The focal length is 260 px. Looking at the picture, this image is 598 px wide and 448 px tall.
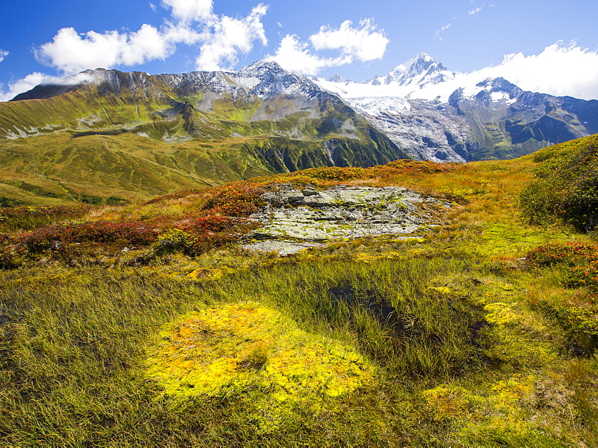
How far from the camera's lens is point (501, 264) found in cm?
1015

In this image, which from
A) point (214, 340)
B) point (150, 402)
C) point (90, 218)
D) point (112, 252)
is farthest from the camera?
point (90, 218)

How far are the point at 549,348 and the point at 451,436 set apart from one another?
355cm

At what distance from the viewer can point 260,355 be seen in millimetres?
6005

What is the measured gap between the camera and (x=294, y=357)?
6.06 meters

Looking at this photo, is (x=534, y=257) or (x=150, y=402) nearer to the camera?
(x=150, y=402)

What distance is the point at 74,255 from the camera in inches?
528

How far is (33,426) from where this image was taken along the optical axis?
463cm

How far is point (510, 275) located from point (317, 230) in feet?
33.5

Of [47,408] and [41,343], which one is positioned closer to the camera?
[47,408]

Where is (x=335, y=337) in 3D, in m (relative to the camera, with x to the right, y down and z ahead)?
(0.96, 2.99, 6.81)

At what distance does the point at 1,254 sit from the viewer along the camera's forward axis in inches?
514

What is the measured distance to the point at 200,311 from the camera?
8279mm

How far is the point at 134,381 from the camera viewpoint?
18.0ft

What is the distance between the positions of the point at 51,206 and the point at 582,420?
3343 cm

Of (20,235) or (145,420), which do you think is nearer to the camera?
(145,420)

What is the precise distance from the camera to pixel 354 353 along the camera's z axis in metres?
6.14

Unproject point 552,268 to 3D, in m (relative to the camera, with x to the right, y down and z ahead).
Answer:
(8.66, 1.53, 8.80)

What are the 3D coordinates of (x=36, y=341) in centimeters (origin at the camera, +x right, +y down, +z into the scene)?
(-689, 308, 688)

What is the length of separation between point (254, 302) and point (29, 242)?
13.7m

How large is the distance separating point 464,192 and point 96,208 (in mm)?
35062

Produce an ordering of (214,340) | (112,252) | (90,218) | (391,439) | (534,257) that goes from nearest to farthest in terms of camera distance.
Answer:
(391,439)
(214,340)
(534,257)
(112,252)
(90,218)

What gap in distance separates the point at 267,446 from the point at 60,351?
19.4 ft
